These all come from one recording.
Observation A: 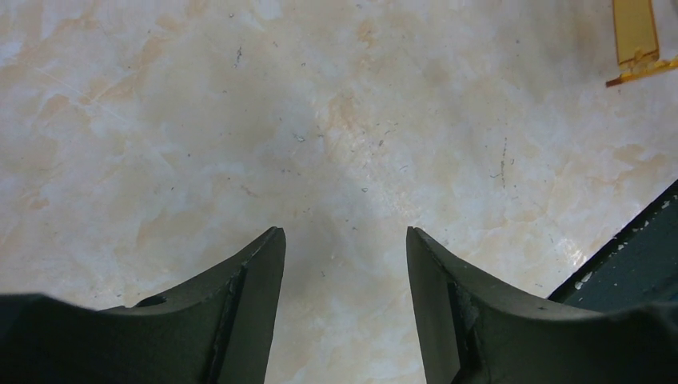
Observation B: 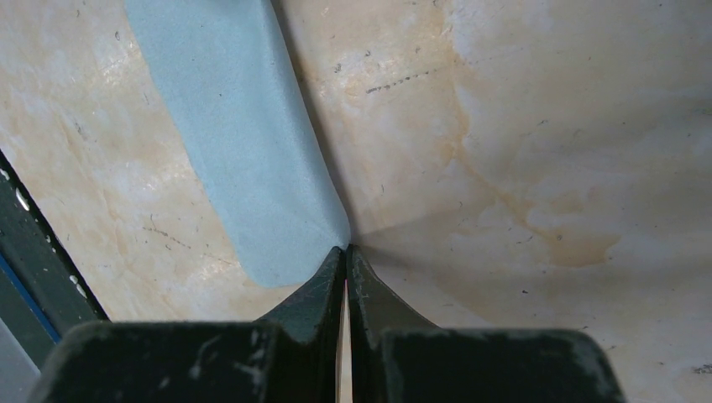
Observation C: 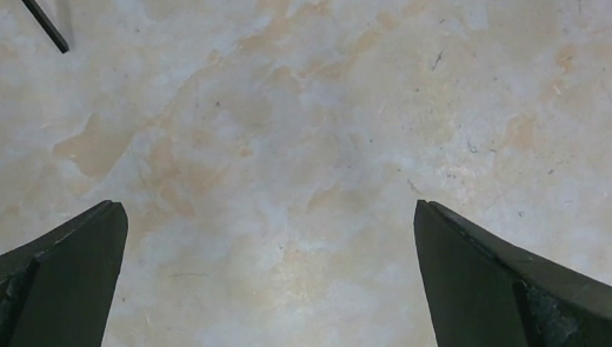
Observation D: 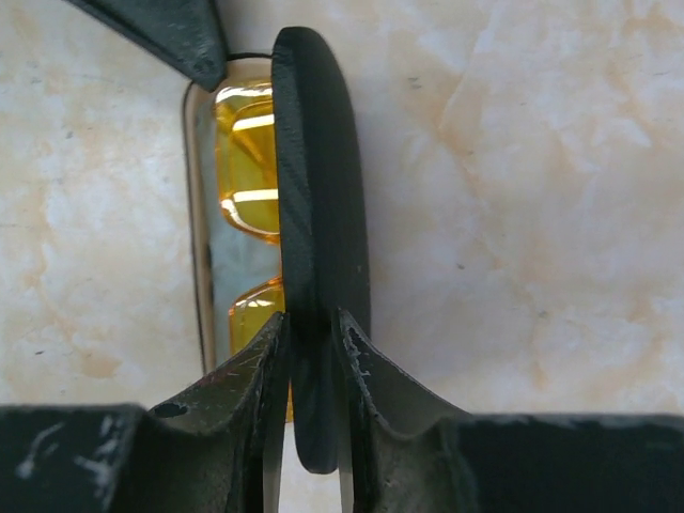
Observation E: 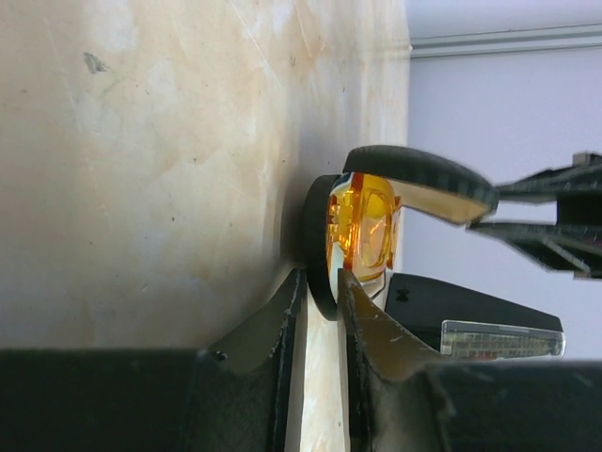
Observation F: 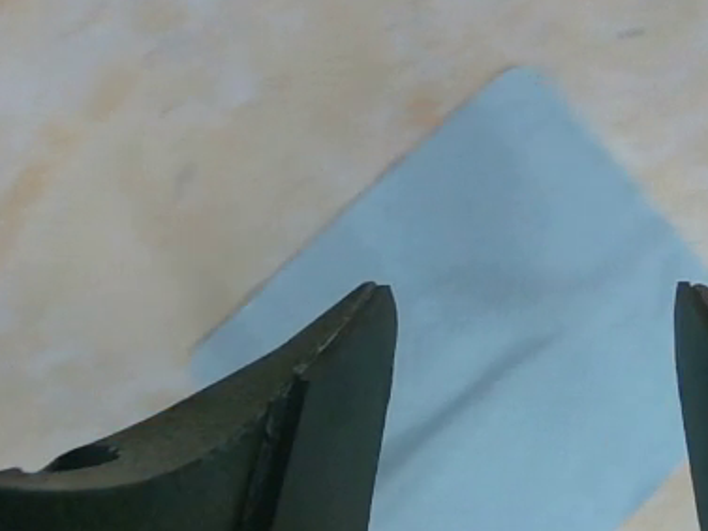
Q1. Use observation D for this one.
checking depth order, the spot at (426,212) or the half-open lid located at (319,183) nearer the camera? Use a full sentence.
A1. Of the half-open lid located at (319,183) and the spot at (426,212), the one nearer the lens is the half-open lid located at (319,183).

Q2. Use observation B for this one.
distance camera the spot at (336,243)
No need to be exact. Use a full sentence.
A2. The estimated depth of the spot at (336,243) from the camera is 15 cm.

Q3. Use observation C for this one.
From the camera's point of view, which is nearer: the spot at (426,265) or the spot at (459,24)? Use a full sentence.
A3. For the spot at (426,265) versus the spot at (459,24), closer to the camera is the spot at (426,265).

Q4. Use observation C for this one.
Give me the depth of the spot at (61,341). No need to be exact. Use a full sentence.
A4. The depth at the spot at (61,341) is 10 cm.

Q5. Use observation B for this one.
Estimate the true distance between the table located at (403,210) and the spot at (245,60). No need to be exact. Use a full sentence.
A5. The Euclidean distance from the table located at (403,210) to the spot at (245,60) measures 8 cm.

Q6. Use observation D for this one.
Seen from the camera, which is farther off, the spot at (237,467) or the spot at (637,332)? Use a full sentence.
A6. Depth comparison of the spot at (237,467) and the spot at (637,332): the farther is the spot at (637,332).

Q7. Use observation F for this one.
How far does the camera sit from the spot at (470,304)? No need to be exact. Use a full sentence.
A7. The camera is separated from the spot at (470,304) by 25 cm.

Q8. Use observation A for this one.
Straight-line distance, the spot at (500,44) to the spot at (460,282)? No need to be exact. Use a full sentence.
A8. As the crow flies, the spot at (500,44) to the spot at (460,282) is 19 cm.

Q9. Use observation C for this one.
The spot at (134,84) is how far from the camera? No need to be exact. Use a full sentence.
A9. The camera is separated from the spot at (134,84) by 26 cm.

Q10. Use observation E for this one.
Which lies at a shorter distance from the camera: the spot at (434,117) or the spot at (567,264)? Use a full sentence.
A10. Of the spot at (434,117) and the spot at (567,264), the camera is closer to the spot at (567,264).

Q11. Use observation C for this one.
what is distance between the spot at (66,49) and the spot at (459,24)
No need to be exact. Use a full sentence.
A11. As the crow flies, the spot at (66,49) to the spot at (459,24) is 21 cm.

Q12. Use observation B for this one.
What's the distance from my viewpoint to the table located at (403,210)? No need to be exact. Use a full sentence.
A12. The depth of the table located at (403,210) is 14 cm.

